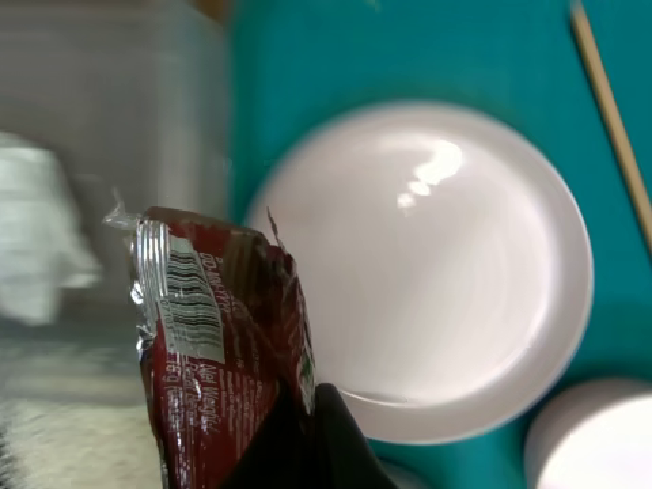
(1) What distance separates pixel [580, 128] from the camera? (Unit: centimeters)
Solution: I'd say 24.4 cm.
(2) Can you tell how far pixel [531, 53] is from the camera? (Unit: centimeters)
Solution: Looks like 24.0 cm.
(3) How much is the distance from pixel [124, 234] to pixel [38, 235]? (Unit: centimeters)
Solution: Around 4.9 cm, point to point.
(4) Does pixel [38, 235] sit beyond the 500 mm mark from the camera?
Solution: nope
